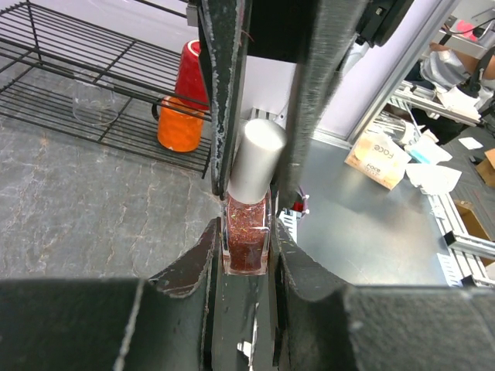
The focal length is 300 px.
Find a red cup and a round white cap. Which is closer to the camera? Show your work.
Red cup: pixel (189, 85), depth ~ 50.1 cm
Round white cap: pixel (264, 141), depth ~ 10.4 cm
Comparison: 10.4 < 50.1
Closer to the camera: round white cap
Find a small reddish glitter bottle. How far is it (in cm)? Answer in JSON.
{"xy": [246, 216], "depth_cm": 12.1}
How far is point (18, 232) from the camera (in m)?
0.434
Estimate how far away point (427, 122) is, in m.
1.421
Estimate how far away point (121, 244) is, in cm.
47.0
